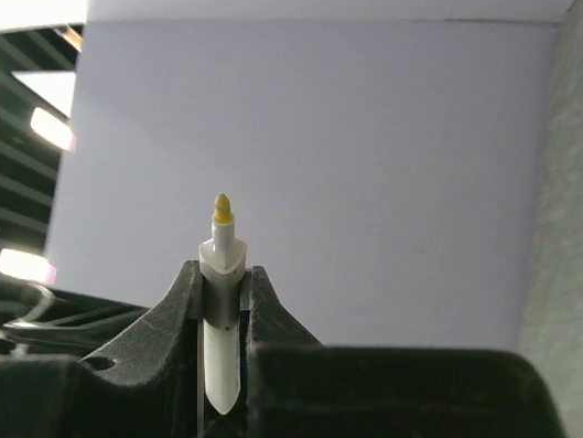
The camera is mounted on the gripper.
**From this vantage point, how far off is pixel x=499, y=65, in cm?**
Roughly 80.3 cm from the viewpoint.

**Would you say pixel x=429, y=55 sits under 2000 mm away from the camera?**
Yes.

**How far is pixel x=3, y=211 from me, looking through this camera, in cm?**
Estimated at 230.6 cm.

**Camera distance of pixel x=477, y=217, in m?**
It's 0.772 m away.

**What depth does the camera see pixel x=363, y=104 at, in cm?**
It's roughly 83.5 cm from the lens.

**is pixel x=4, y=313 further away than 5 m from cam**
No.

